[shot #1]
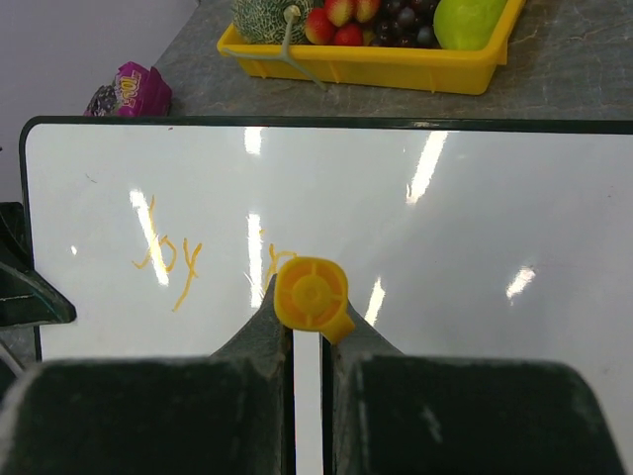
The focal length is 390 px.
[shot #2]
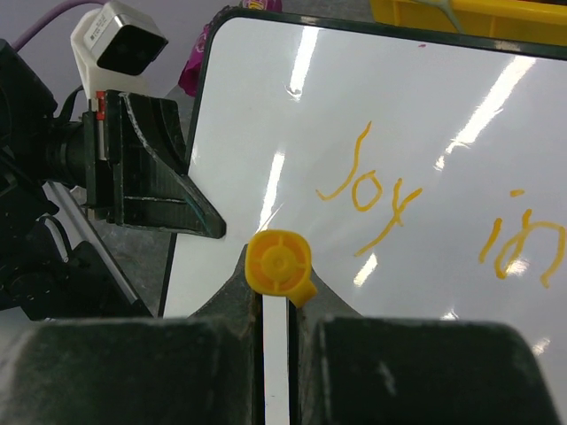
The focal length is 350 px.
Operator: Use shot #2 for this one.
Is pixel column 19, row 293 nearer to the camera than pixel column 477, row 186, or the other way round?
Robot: Pixel column 477, row 186.
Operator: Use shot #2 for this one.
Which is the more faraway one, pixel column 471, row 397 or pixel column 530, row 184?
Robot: Pixel column 530, row 184.
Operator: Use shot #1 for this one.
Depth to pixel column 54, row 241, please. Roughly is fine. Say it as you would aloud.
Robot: Two hundred ninety-four millimetres.
